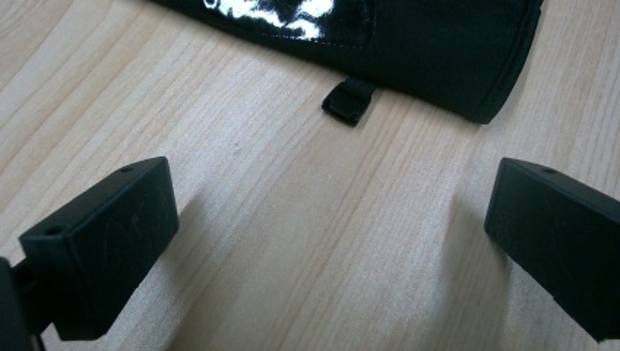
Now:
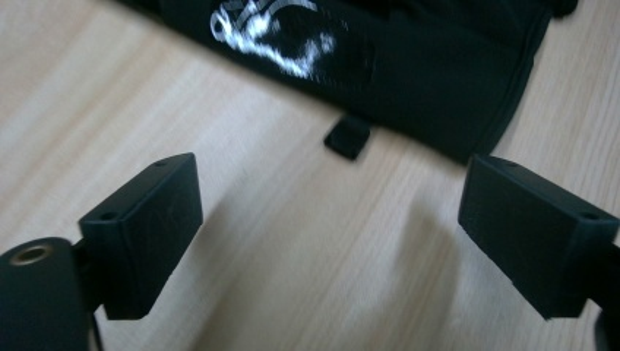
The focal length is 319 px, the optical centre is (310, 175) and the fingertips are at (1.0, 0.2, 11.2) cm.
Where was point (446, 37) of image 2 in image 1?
out of view
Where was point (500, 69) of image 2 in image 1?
[505, 20]
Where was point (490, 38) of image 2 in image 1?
out of view
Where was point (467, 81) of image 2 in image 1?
[470, 40]
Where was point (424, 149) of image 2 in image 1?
[429, 108]
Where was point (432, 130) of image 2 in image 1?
[436, 90]
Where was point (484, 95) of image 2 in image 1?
[488, 55]
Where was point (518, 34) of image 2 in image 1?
out of view
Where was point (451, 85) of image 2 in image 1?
[454, 44]
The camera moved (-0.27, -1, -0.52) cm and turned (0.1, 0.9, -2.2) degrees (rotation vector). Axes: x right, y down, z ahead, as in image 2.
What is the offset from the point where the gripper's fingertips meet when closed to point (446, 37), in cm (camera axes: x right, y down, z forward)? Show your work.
Match in image 1: out of view, so can't triangulate
Estimated depth ≈ 12.7 cm
Right of the camera = (x − centre x) × depth ÷ focal length = (446 − 310) × 12.7 ÷ 319 = 5.4 cm
Down from the camera = (y − centre y) × depth ÷ focal length = (37 − 175) × 12.7 ÷ 319 = -5.5 cm
Offset = (right, down, depth) − fingertips = (5.4, -5.5, 12.7) − (1.0, 0.2, 11.2) = (4.4, -5.7, 1.5) cm
Between the fingers? no
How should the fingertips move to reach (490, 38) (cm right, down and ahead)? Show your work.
Match in image 1: out of view, so can't triangulate
Estimated depth ≈ 12.9 cm
Right of the camera = (x − centre x) × depth ÷ focal length = (490 − 310) × 12.9 ÷ 319 = 7.3 cm
Down from the camera = (y − centre y) × depth ÷ focal length = (38 − 175) × 12.9 ÷ 319 = -5.5 cm
Offset = (right, down, depth) − fingertips = (7.3, -5.5, 12.9) − (1.0, 0.2, 11.2) = (6.3, -5.7, 1.7) cm
Between the fingers? no
